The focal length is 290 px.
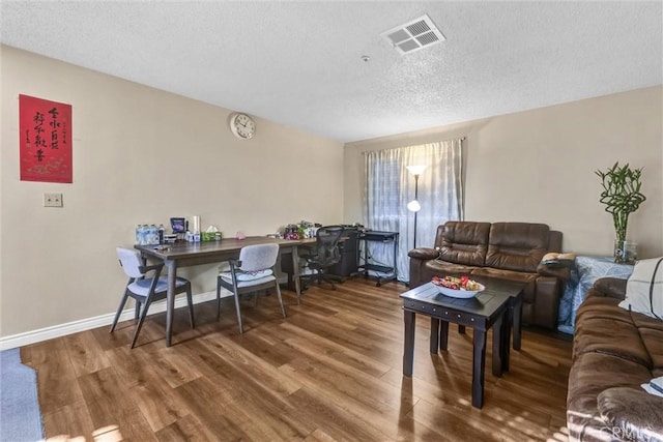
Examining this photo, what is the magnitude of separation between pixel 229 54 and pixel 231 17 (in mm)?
489

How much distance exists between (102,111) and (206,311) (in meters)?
2.25

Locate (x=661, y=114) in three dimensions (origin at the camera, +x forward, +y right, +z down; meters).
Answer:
(2.82, 3.25, -1.05)

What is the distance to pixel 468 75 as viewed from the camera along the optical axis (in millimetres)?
2625

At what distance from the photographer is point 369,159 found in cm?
503

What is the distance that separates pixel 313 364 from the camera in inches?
84.4

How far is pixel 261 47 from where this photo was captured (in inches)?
86.7

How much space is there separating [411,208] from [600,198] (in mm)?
2099

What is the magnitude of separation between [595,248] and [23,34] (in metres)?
5.55

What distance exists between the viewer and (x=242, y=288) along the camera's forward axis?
9.04 feet

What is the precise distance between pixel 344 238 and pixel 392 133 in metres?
1.93

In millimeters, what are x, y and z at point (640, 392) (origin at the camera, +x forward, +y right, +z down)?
(937, 1011, 562)

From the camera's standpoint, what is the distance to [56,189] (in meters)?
2.50

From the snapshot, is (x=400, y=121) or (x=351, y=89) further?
(x=400, y=121)

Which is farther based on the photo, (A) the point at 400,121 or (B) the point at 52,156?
(A) the point at 400,121

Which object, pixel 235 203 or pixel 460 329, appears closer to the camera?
pixel 460 329

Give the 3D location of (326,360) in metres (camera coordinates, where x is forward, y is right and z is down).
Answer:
(2.20, -0.04, 1.07)

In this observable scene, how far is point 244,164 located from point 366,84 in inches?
74.9

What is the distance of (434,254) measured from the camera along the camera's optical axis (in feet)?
12.2

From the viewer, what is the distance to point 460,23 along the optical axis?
1.90m

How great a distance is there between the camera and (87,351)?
89.7 inches

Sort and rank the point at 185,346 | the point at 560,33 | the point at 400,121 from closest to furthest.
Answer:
the point at 560,33 < the point at 185,346 < the point at 400,121

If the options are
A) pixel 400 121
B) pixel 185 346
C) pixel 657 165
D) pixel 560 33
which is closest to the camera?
pixel 560 33
